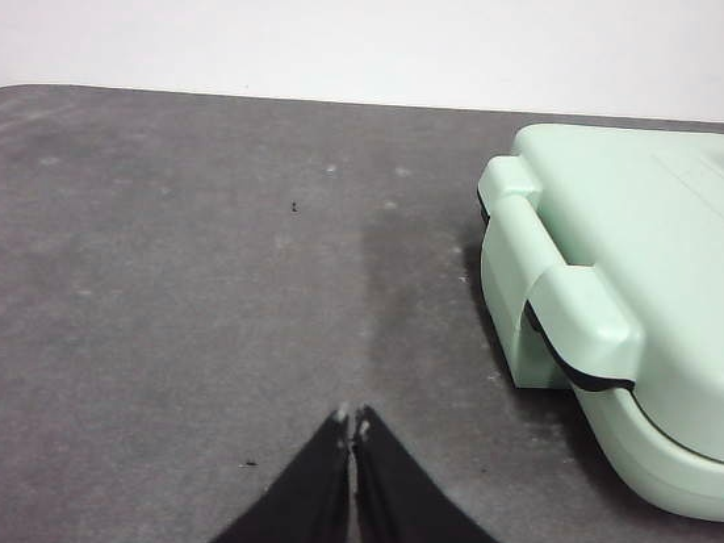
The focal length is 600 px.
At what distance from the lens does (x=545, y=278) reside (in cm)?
25.7

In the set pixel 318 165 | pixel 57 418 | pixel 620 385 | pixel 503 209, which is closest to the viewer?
pixel 620 385

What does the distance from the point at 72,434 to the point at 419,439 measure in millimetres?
153

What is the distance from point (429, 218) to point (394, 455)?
1.221 feet

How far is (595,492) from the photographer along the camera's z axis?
0.25m

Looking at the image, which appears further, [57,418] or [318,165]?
[318,165]

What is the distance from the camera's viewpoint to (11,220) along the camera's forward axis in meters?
0.41

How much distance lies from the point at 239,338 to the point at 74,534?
4.94 inches

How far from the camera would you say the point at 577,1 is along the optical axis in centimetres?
65.7

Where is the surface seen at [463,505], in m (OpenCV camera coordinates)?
(0.041, 0.095, 0.243)

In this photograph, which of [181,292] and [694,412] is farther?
[181,292]

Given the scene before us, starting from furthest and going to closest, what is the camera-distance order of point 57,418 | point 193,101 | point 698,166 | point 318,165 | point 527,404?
point 193,101 → point 318,165 → point 698,166 → point 527,404 → point 57,418

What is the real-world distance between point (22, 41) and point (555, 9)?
57.3cm

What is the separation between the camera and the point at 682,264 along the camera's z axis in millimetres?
243

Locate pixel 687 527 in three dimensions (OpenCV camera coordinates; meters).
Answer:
(0.131, 0.103, 0.241)

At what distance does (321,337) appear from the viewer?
1.073 feet

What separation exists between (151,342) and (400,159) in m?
0.32

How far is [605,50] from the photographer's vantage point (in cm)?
68.5

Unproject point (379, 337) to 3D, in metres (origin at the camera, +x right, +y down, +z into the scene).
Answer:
(0.009, 0.037, 0.331)

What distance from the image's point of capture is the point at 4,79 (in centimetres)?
66.1

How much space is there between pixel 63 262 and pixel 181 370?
0.13 metres

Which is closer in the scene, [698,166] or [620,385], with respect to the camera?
[620,385]

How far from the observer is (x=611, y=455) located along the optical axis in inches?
9.30
